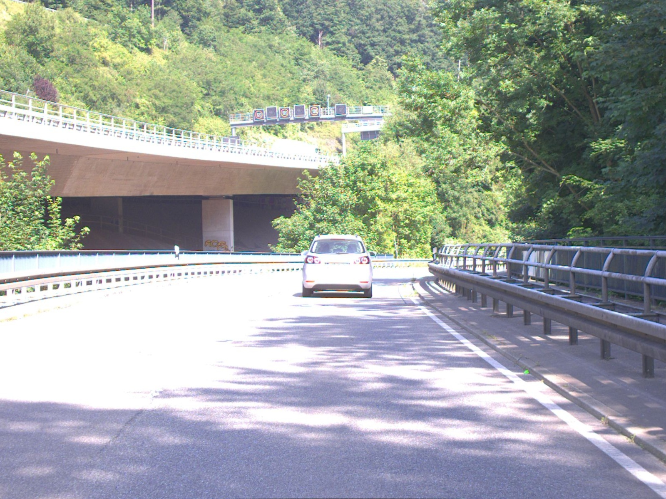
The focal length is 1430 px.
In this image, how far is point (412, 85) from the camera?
150 ft

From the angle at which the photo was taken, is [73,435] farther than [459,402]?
No

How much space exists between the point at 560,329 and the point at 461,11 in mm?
29133

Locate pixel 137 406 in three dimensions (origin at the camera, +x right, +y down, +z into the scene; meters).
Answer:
(-1.68, 1.35, 12.27)

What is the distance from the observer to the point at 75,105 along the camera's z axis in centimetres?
6546

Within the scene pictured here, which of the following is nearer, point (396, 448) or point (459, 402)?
point (396, 448)

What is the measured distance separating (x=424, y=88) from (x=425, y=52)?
122 centimetres

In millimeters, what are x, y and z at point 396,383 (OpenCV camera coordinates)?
(635, 1331, 14249)

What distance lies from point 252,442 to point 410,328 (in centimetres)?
1218

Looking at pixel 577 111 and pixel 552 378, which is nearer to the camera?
pixel 552 378

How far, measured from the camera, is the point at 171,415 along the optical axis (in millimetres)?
11676

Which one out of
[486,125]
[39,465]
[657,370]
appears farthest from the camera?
[486,125]

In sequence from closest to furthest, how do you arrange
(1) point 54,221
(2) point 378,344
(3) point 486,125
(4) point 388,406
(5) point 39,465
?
(5) point 39,465 → (4) point 388,406 → (2) point 378,344 → (1) point 54,221 → (3) point 486,125

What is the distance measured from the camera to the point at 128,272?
38.5 meters

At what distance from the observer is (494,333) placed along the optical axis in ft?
65.4

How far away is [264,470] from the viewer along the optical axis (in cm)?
899

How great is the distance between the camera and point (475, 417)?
11.6 m

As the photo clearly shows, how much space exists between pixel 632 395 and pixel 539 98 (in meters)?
36.8

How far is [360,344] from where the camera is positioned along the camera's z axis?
62.7 ft

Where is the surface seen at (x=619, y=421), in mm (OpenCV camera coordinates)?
(2195, 1313, 10933)

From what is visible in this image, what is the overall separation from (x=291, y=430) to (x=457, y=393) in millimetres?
2907

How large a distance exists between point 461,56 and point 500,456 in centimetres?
3659

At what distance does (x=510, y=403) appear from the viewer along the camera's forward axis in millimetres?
12662
